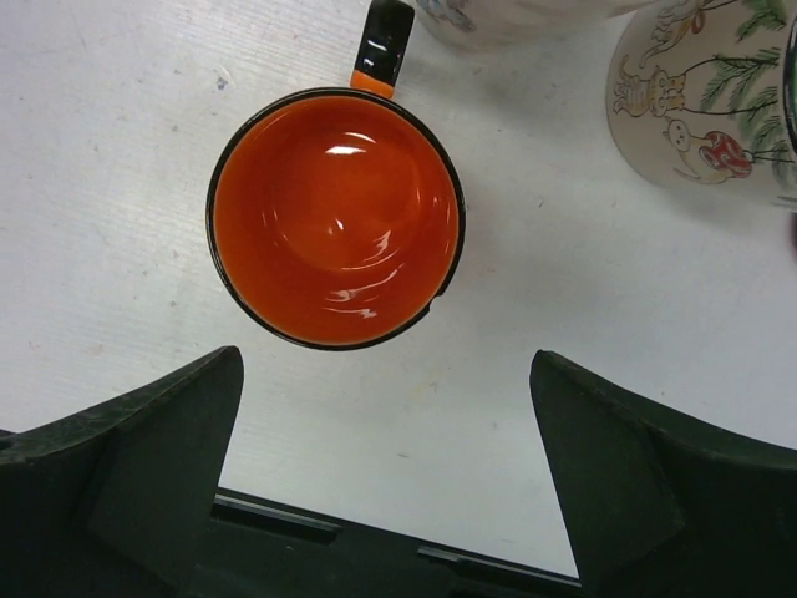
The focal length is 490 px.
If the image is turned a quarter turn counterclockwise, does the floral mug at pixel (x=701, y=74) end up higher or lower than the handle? Higher.
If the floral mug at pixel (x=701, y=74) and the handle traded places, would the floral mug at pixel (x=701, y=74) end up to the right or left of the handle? Left.
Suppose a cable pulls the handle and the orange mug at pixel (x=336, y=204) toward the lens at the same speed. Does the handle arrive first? Yes.
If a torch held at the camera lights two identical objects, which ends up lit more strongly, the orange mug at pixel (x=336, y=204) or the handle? The handle.
